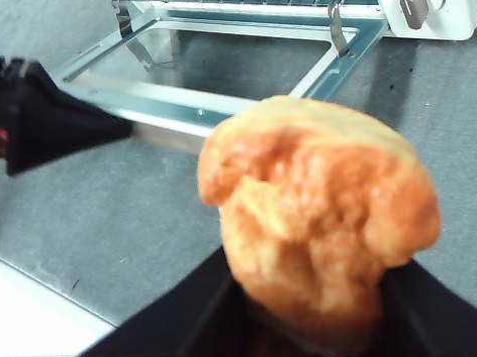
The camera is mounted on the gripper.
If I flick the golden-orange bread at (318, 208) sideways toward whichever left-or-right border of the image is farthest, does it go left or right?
left
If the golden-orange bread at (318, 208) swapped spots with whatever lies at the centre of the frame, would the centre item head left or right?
right
